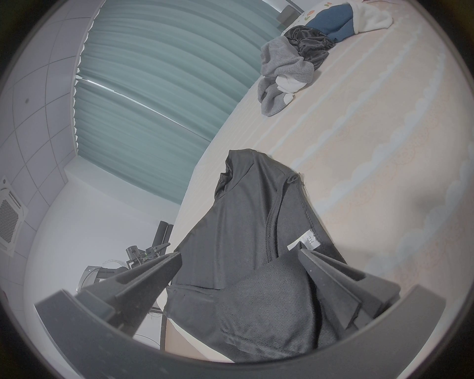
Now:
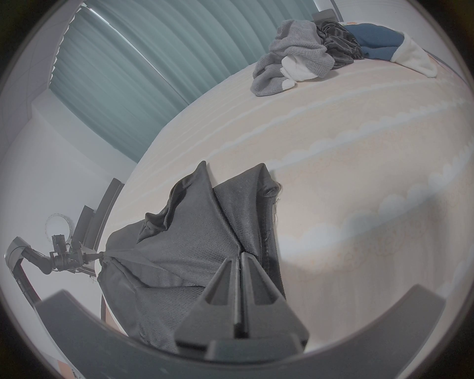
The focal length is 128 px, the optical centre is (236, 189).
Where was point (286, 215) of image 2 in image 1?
[316, 187]
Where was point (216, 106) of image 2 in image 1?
[239, 135]
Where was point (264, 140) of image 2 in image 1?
[286, 147]
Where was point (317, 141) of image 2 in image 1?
[321, 134]
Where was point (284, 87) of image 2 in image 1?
[286, 102]
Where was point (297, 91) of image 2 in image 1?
[297, 102]
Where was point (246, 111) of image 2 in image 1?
[265, 131]
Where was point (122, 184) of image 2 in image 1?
[170, 225]
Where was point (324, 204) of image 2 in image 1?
[336, 171]
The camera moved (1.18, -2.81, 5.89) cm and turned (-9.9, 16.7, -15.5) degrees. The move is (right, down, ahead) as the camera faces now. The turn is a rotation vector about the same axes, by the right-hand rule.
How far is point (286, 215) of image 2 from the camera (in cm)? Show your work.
In image 1: (316, 187)
Lens distortion: too large to triangulate
Estimated depth ≈ 9.5 cm
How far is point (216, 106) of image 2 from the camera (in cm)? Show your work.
In image 1: (239, 135)
Lens distortion: too large to triangulate
Estimated depth ≈ 38.5 cm
